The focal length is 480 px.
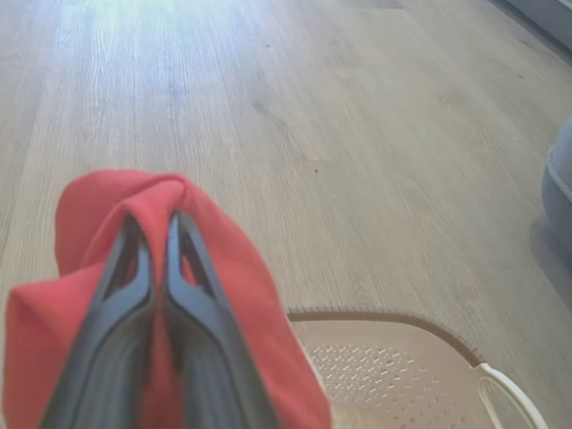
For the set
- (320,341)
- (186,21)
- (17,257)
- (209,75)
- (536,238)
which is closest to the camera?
(320,341)

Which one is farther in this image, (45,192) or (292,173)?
(292,173)

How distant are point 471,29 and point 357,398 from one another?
3.628 feet

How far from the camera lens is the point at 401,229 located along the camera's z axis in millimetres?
781

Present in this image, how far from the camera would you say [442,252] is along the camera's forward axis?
0.766 metres

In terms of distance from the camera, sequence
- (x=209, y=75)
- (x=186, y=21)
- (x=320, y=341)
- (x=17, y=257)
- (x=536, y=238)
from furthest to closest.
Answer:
(x=186, y=21) → (x=209, y=75) → (x=536, y=238) → (x=17, y=257) → (x=320, y=341)

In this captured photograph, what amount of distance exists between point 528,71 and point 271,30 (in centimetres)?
59.2

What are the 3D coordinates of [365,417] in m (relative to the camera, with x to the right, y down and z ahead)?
(0.079, 0.213, 0.556)

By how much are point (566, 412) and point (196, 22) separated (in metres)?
1.021

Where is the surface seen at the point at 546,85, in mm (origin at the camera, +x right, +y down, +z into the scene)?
(562, -288, 1172)

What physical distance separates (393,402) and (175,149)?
1.643 feet

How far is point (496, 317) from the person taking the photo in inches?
27.73

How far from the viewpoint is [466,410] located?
0.473 meters

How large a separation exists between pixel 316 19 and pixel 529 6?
0.550m

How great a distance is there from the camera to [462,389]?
1.557ft

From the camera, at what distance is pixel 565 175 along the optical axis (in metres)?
0.712

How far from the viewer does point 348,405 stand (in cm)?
55.2

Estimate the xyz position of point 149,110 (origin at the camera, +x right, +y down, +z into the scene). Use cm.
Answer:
(-25.8, -19.8, 87.2)

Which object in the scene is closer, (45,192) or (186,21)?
(45,192)

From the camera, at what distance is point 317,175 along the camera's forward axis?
831mm

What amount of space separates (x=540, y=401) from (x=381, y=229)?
0.276 metres

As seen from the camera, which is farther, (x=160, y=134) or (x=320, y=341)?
(x=160, y=134)

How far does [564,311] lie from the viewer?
2.407 feet
